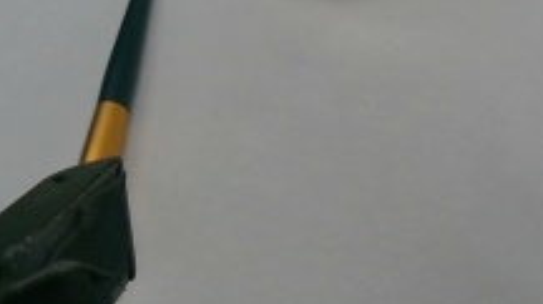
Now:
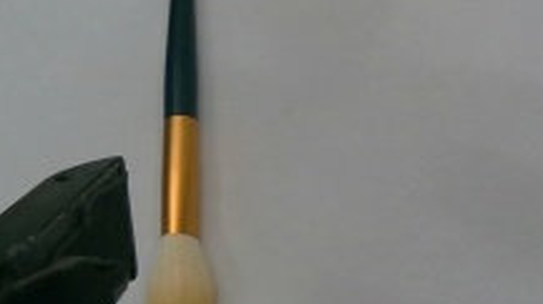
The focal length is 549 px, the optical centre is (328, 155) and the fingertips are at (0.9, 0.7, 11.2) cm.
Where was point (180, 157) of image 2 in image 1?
[102, 141]
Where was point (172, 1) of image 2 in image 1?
[127, 12]
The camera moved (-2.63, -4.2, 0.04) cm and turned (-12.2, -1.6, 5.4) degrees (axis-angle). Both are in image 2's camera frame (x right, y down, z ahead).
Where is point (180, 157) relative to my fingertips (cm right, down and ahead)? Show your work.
Match in image 1: (102, 141)
Lens distortion: small
Corrected for the turn = (102, 141) rotated by (12.2, 1.6, -5.4) degrees = (109, 44)
Parallax in y = 44 - 157 = -113 px
Pixels from centre = 44 - 155 = -111 px
Depth = (focal length * move down - pixels from centre * move ahead) / parallax = (549 * (-4.2) - (-111) * 0.04) / (-113) = (-2305.8 - (-4.44)) / (-113) = -2301.36 / (-113) = 20.4 cm
Right of the camera = (x - centre x) * depth / focal length = (180 - 328) * 20.4 / 549 = -5.5 cm
Down from the camera = (y - centre y) * depth / focal length = (157 - 155) * 20.4 / 549 = 0.1 cm
From the fingertips = (right, down, depth) - fingertips = (-5.5, 0.1, 20.4) - (0.9, 0.7, 11.2) = (-6.4, -0.6, 9.2) cm
Between the fingers? no
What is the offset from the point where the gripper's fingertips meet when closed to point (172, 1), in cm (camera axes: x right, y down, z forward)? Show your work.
Match in image 1: (127, 12)
Lens distortion: small
Corrected for the turn = (127, 12) rotated by (12.2, 1.6, -5.4) degrees = (110, -99)
Parallax in y = -99 - 1 = -100 px
Pixels from centre = -99 - 155 = -254 px
Depth = (focal length * move down - pixels from centre * move ahead) / parallax = (549 * (-4.2) - (-254) * 0.04) / (-100) = (-2305.8 - (-10.16)) / (-100) = -2295.64 / (-100) = 23.0 cm
Right of the camera = (x - centre x) * depth / focal length = (172 - 328) * 23.0 / 549 = -6.5 cm
Down from the camera = (y - centre y) * depth / focal length = (1 - 155) * 23.0 / 549 = -6.5 cm
From the fingertips = (right, down, depth) - fingertips = (-6.5, -6.5, 23.0) - (0.9, 0.7, 11.2) = (-7.4, -7.2, 11.8) cm
Between the fingers? no
